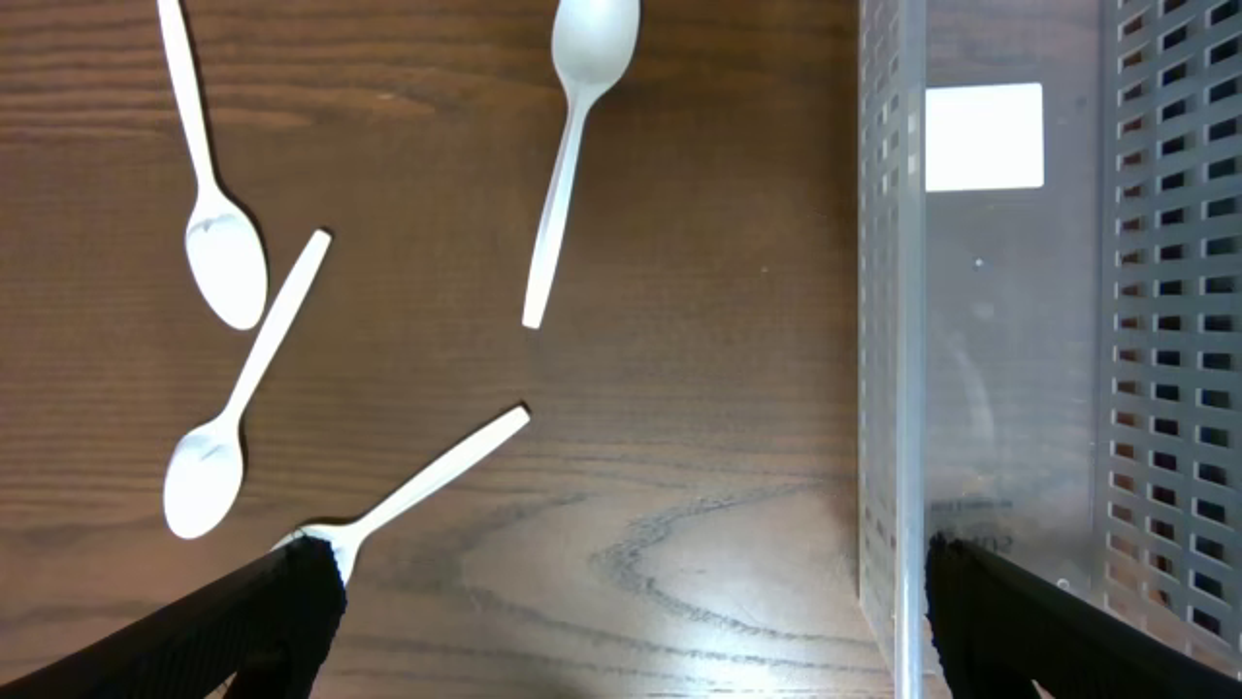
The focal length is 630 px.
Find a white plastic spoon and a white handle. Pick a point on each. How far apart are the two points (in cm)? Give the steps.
White plastic spoon: pixel (359, 527), depth ≈ 30.4 cm
White handle: pixel (282, 311), depth ≈ 30.2 cm
Offset in the image plane ≈ 11.0 cm
Depth offset = 30.4 − 30.2 = 0.2 cm
Distance = √(offset in the image plane² + depth offset²) = √(11.0² + 0.2²) = 11.0 cm
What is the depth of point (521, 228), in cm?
29.4
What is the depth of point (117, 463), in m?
0.313
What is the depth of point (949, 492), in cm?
28.4
